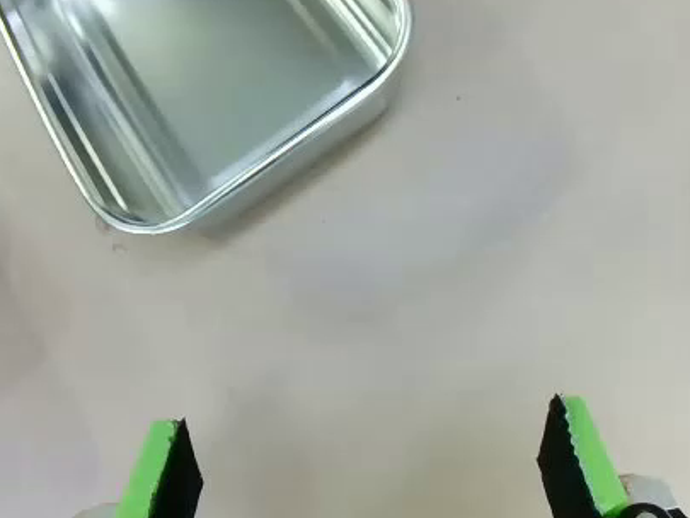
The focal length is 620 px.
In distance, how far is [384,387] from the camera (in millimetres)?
234

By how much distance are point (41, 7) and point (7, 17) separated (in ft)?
0.101

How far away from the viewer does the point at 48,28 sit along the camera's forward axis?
0.792ft

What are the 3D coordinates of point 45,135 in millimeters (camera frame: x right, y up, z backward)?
(-141, 58, -264)

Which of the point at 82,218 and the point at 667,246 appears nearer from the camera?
the point at 667,246

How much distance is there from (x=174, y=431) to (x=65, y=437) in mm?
158

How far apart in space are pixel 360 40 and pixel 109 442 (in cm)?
20.1

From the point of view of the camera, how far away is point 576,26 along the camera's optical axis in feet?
0.773

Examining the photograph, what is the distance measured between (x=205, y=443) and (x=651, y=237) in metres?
0.198

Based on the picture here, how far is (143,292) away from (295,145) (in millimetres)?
100

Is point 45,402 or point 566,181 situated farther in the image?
point 45,402

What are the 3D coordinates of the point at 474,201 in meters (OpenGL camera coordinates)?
(0.050, 0.022, -0.236)

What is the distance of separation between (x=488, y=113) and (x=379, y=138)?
0.045 m

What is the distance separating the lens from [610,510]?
0.316 ft

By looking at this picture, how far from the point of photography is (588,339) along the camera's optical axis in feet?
0.739

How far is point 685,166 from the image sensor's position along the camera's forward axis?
0.225 m

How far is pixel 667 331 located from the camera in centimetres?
22.1

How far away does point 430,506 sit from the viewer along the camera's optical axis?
22.8 cm

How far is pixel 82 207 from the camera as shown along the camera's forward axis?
258 millimetres

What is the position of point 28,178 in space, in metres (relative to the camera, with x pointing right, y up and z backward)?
(-0.149, 0.038, -0.263)
